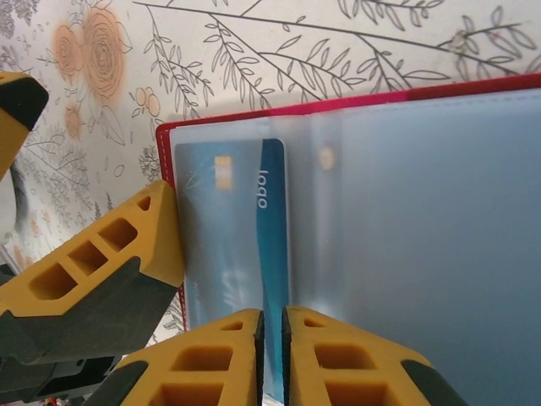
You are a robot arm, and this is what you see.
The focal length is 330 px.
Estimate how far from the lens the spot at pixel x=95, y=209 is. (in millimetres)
207 millimetres.

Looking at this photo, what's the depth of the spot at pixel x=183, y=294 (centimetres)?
15.6 centimetres.

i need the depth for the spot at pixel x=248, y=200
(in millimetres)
111 millimetres.

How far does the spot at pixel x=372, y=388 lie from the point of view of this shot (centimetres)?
5.9 centimetres.

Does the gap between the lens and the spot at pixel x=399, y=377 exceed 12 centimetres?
Nope.

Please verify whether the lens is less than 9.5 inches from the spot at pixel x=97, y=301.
Yep.

